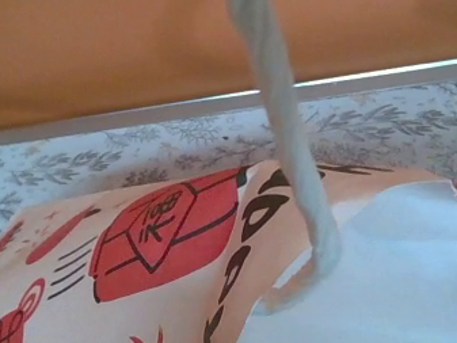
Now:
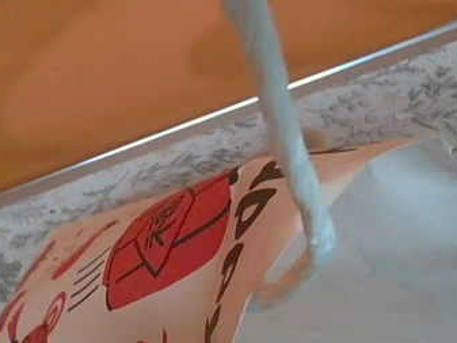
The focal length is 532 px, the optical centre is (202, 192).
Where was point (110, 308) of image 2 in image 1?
moved
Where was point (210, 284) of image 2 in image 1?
moved
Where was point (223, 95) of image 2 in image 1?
[442, 46]
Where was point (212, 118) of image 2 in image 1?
[424, 70]
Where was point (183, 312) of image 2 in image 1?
moved
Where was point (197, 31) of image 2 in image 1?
out of view
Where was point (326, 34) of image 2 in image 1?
out of view
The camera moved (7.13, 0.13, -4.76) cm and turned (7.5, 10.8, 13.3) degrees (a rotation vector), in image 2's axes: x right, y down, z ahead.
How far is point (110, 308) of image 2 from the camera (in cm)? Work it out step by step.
Match in image 1: it moved, so can't triangulate
Depth ~ 11.1 cm
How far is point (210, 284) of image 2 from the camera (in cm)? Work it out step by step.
Match in image 1: it moved, so can't triangulate
Depth ~ 8.9 cm
